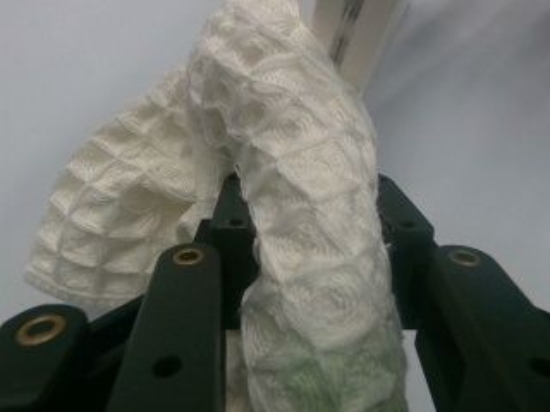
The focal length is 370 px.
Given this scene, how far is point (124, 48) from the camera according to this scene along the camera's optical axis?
202 mm

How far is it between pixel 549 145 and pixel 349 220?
198mm

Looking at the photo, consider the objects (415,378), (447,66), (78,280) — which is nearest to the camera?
(78,280)

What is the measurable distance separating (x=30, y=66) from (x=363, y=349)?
212 mm

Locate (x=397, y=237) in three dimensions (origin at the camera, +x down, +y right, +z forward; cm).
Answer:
(0.7, 2.6, 7.8)

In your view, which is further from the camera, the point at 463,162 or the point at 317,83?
the point at 463,162

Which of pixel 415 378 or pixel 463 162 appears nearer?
pixel 415 378

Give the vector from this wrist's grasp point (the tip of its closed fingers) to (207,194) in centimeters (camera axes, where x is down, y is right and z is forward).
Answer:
(-1.1, -3.3, 0.2)

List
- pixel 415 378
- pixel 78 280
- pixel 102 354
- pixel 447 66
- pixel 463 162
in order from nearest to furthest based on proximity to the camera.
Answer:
1. pixel 102 354
2. pixel 78 280
3. pixel 415 378
4. pixel 463 162
5. pixel 447 66

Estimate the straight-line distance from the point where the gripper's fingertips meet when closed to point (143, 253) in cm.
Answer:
5.7

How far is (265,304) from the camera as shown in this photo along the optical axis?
0.227 ft

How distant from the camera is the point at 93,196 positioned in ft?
0.375

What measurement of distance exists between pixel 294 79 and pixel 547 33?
254 millimetres

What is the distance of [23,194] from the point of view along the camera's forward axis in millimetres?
163

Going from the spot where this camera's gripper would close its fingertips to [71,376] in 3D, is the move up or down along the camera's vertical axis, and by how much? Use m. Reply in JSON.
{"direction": "down", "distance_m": 0.017}

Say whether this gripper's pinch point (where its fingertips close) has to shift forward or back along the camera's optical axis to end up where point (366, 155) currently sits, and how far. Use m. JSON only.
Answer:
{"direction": "back", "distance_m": 0.034}

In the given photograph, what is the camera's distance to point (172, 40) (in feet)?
0.680

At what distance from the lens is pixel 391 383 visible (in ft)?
0.214

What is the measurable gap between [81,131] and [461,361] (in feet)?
0.593

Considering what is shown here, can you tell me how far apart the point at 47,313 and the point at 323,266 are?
0.153 feet

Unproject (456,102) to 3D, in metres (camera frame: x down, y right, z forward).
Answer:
(-0.059, 0.104, 0.210)

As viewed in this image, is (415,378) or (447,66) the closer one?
(415,378)

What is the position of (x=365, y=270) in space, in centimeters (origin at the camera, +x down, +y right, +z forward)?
(1.1, 1.6, 6.6)

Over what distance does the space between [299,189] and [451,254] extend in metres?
0.035

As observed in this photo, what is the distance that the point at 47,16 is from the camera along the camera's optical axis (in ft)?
0.674

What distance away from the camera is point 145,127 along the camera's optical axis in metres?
0.122

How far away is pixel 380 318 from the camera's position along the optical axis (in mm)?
67
